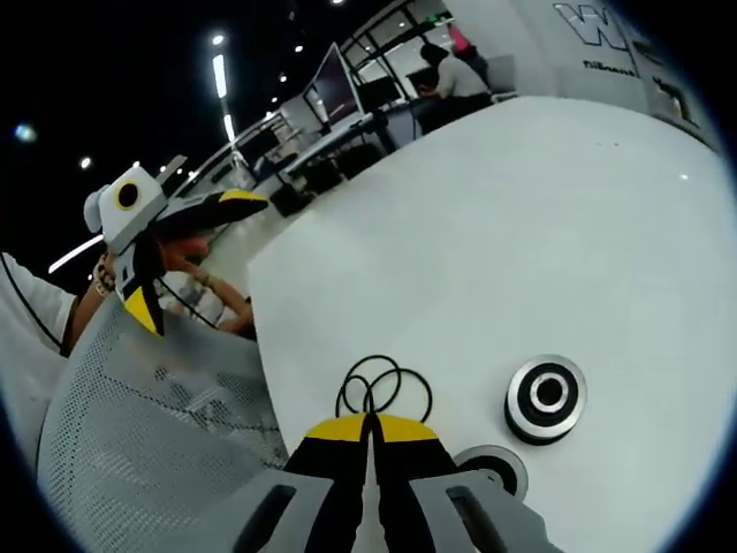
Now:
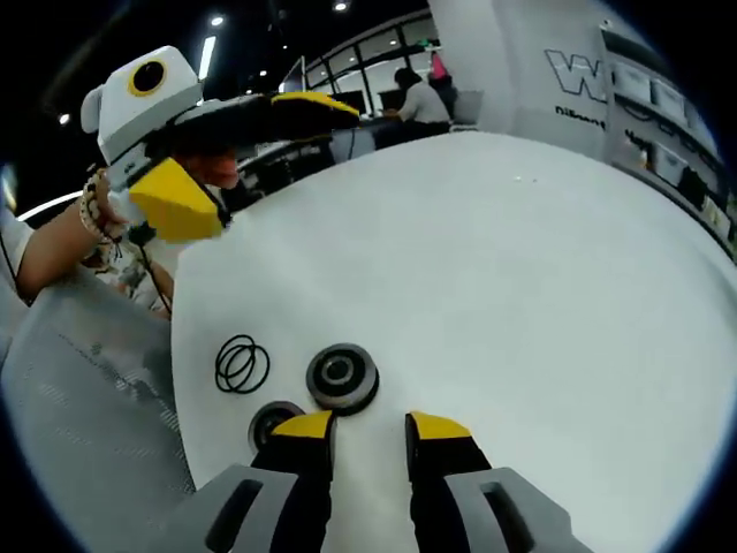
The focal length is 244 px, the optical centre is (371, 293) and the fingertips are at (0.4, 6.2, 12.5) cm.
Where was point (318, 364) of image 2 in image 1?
[522, 386]
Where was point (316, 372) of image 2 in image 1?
[520, 398]
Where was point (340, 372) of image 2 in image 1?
[553, 395]
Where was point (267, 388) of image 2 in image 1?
[436, 425]
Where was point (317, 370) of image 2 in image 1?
[522, 394]
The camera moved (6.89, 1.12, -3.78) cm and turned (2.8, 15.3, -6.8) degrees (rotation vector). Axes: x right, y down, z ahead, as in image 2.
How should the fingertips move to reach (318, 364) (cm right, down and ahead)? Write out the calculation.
Same point in image 1: (522, 386)
Lens distortion: too large to triangulate
Depth: about 13.9 cm
Right of the camera: about -3.2 cm
Down from the camera: about 4.3 cm
Offset = (right, down, depth) - fingertips = (-3.2, 4.3, 13.9) - (0.4, 6.2, 12.5) = (-3.6, -1.9, 1.4) cm
Is that point where the fingertips would close? no
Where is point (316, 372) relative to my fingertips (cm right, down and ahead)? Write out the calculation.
Same point in image 1: (520, 398)
Lens distortion: too large to triangulate
Depth: about 13.5 cm
Right of the camera: about -3.2 cm
Down from the camera: about 4.6 cm
Offset = (right, down, depth) - fingertips = (-3.2, 4.6, 13.5) - (0.4, 6.2, 12.5) = (-3.6, -1.6, 1.0) cm
Is that point where the fingertips would close? maybe
